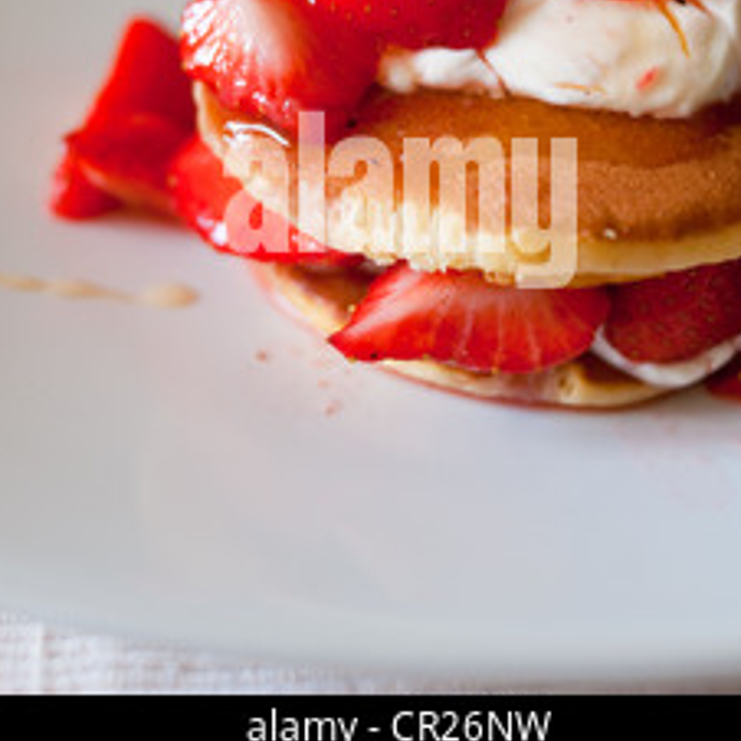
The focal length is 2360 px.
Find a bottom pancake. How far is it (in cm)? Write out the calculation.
Pixel: (509, 388)
Edges: (254, 270), (667, 391)
Span in pixels = sqrt((667 - 254)^2 + (391 - 270)^2) = 430 px
True span ≈ 6.8 cm
Distance = focal length * true span / span in pixels = 2360 * 6.8 / 430 = 37.3 cm
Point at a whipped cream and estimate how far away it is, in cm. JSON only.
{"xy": [595, 31], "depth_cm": 35.7}
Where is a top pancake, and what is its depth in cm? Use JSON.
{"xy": [618, 165], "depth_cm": 35.6}
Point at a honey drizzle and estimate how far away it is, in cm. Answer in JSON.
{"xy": [1, 277], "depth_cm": 38.5}
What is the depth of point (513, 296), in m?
0.358
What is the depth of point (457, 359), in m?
0.358
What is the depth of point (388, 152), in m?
0.359
